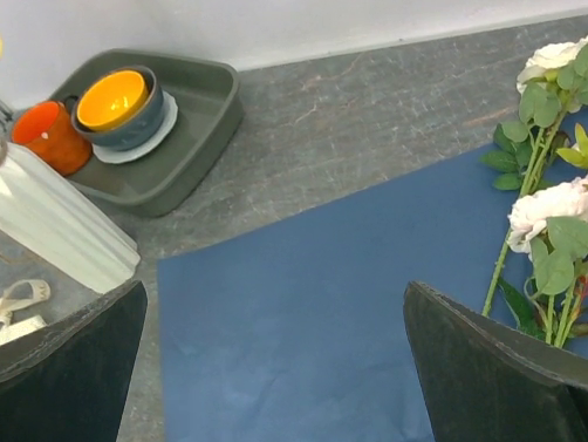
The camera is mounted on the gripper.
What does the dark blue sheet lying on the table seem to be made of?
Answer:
Fabric or paper
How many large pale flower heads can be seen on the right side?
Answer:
There are two large pale flower heads.
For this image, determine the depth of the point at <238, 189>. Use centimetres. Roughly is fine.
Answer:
The range from the camera to the point at <238, 189> is 60 cm.
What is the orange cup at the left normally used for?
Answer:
It is normally used for holding drinks.
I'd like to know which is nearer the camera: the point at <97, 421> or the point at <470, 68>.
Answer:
Of the point at <470, 68> and the point at <97, 421>, the one nearer the lens is the point at <97, 421>.
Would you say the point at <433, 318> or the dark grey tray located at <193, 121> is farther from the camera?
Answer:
Comparing the dark grey tray located at <193, 121> and the point at <433, 318>, the more distant object is the dark grey tray located at <193, 121>.
